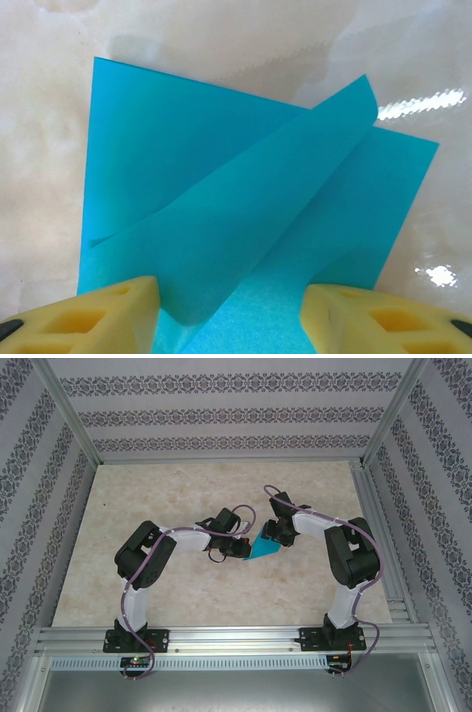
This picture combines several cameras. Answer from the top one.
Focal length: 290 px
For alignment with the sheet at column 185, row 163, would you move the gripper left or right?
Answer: Going by the photo, left.
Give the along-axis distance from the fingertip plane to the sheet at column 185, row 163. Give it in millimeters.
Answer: Close to 7 millimeters.
